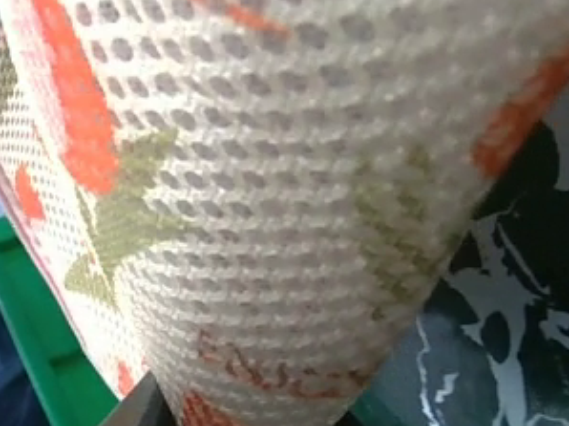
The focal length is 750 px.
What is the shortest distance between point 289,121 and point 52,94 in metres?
0.031

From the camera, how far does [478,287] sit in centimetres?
12.0

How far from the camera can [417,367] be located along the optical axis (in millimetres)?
146

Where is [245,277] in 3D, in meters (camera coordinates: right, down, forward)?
(-0.004, 0.007, 0.082)

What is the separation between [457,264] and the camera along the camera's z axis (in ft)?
0.405

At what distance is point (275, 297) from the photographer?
0.083 m

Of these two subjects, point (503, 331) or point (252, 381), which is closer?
point (252, 381)

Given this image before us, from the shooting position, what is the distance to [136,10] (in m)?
0.069

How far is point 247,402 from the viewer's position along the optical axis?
0.098 metres

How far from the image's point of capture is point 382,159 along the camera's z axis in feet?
0.224

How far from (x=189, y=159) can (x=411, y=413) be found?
9.9cm

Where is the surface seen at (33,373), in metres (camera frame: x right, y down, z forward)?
(-0.120, 0.077, 0.345)

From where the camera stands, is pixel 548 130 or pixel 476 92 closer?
pixel 476 92

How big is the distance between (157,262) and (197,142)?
2.1cm

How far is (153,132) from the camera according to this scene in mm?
76

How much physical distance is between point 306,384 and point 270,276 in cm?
2.0

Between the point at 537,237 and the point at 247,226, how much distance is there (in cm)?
4.7

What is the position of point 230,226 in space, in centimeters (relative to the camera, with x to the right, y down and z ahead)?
(-0.6, 0.2, 7.8)

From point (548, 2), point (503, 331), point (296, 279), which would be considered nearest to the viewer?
point (548, 2)

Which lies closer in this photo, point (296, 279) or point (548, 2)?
point (548, 2)

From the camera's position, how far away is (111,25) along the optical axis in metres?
0.072

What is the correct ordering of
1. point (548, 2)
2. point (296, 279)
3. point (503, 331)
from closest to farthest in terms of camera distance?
point (548, 2), point (296, 279), point (503, 331)
